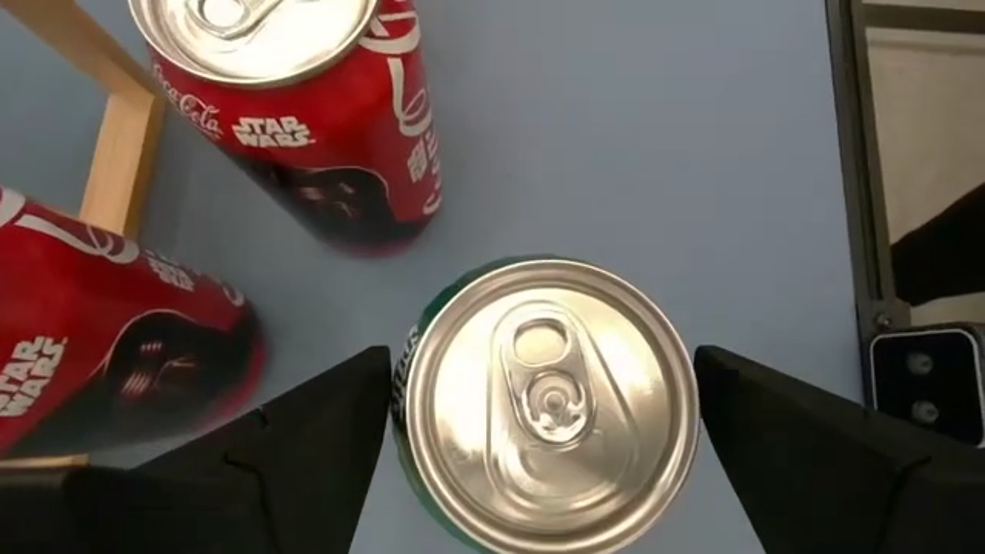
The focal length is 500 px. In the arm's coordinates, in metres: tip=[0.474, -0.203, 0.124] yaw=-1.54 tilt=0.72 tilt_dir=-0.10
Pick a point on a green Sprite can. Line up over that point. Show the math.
Green Sprite can: at (542, 403)
Going straight down, the gripper lands at: (543, 369)
Offset right in the image ≈ -0.004 m
Offset up in the image ≈ -0.009 m
Image right, in the arm's axes = (cos(yaw), sin(yaw)) = (cos(-1.54), sin(-1.54)) = (0.031, -1.000)
Image up, in the arm's axes = (-sin(yaw), cos(yaw)) = (1.000, 0.031)
Move = offset right * image right + offset up * image up = -0.004 * (0.031, -1.000) + (-0.009) * (1.000, 0.031) = (-0.009, 0.004) m
Goal = tip + move = (0.474, -0.203) + (-0.009, 0.004) = (0.465, -0.199) m
Length of the move = sqrt((-0.009)^2 + 0.004^2) = 0.010 m
Lined up already (within 0.02 m)? 0.010 < 0.02, so yes
